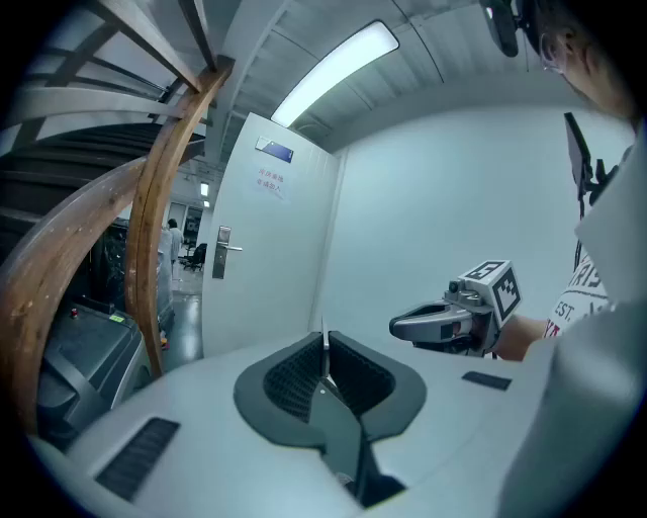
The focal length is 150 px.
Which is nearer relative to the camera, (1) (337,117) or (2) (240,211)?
(2) (240,211)

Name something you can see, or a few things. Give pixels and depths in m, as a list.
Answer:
- door (264, 252): 1.015 m
- key (325, 349): 0.097 m

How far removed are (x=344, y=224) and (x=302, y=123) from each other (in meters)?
1.191

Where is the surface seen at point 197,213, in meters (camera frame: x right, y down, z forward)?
(-3.494, -1.276, 3.405)

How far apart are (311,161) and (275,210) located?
0.505 m

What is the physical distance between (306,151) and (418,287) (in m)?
1.221

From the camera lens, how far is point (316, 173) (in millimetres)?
1121

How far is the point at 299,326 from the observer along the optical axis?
1256mm

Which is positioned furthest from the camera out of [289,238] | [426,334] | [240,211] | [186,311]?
[186,311]

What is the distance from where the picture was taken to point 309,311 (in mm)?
1287

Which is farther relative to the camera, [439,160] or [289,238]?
[289,238]

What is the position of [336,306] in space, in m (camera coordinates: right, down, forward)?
(0.087, 0.347, 1.125)

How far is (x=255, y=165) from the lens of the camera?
87.6cm

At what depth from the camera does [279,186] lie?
991 mm

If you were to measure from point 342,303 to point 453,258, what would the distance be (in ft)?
2.487

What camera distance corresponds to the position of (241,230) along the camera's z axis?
91.0 centimetres

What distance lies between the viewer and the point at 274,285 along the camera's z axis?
108.8 cm

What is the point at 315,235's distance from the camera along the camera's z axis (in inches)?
47.40
